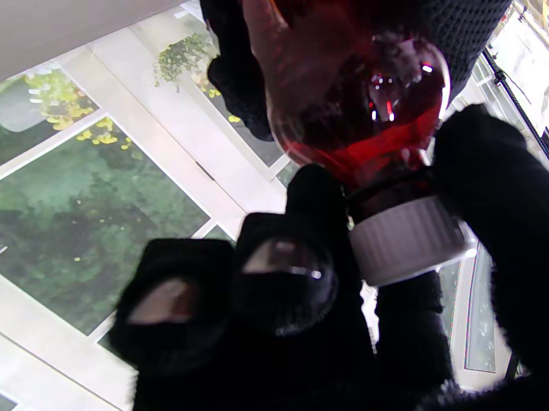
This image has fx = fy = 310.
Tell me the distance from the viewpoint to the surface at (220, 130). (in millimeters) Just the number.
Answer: 523
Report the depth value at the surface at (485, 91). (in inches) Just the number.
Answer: 40.0
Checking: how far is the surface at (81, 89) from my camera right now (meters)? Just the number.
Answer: 0.451
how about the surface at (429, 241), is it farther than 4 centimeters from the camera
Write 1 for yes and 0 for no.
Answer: 1
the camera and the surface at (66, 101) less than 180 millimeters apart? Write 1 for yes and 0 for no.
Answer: 0
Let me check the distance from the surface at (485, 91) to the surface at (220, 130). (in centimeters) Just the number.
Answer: 100.9
